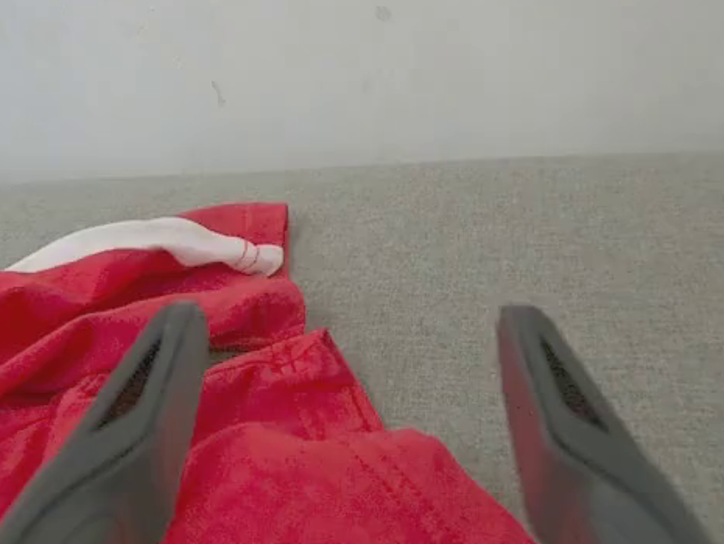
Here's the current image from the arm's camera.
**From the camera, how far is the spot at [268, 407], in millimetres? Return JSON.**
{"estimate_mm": 241}

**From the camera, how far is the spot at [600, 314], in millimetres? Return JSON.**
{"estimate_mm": 276}

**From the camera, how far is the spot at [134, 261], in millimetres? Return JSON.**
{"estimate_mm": 288}

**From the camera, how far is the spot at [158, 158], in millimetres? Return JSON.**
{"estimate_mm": 568}

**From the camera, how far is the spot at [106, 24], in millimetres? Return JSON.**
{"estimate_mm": 505}

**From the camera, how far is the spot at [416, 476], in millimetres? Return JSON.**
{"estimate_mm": 192}

